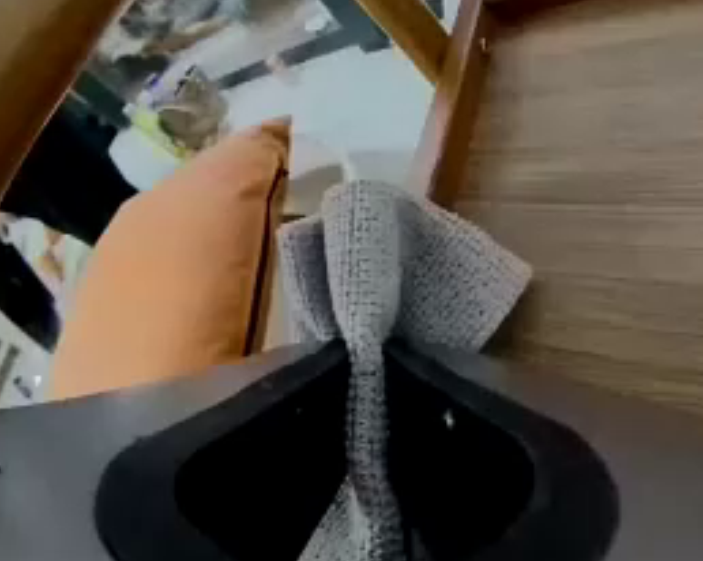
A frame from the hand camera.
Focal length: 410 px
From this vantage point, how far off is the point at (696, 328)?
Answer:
Looks like 8.3 cm.
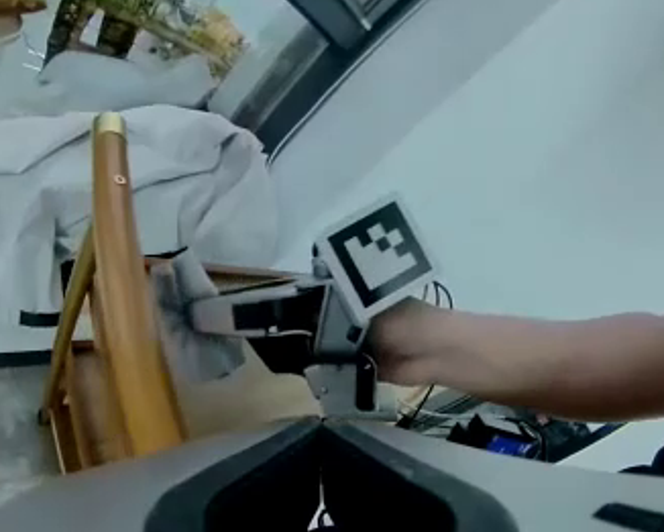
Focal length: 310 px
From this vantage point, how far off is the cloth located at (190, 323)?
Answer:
Looks like 23.0 cm.
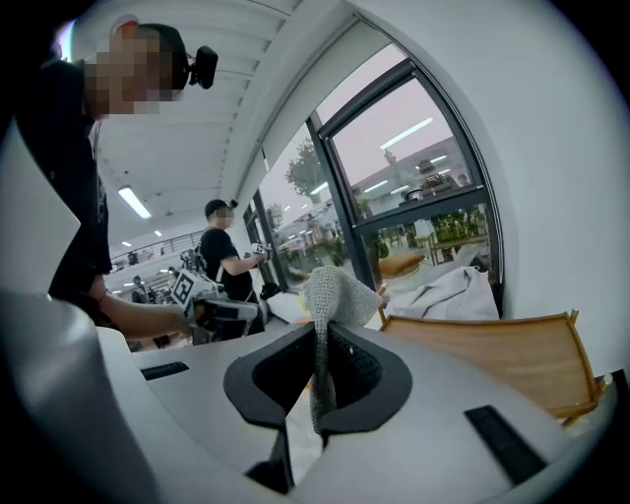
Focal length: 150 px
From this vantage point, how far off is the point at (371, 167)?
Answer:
Looks like 90.1 cm.
